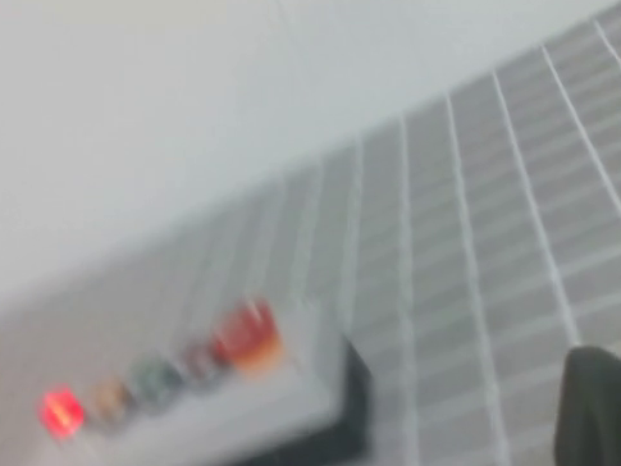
Q: Say how far the box near (x=215, y=443) is from the lit button near (x=62, y=412). Reply in plain English.
A: 10.6 centimetres
Q: Can you tell if the box near (x=215, y=443) is more than 99 centimetres away from the camera?
A: no
Q: Farther one, the spot at pixel (x=202, y=51) or the lit button near (x=62, y=412)? Reply in plain English.
A: The spot at pixel (x=202, y=51) is farther.
Q: Checking: how far is the spot at pixel (x=202, y=51) from the spot at pixel (x=342, y=314)? Reply in plain English.
A: About 34.7 centimetres, straight-line.
Q: What's the distance to the spot at pixel (x=342, y=314) from the camera position? Reply in plain English.
A: Its depth is about 53.4 centimetres.
Q: camera to the spot at pixel (x=247, y=455) distance pls
Reply in plain English.
A: Roughly 40.5 centimetres.
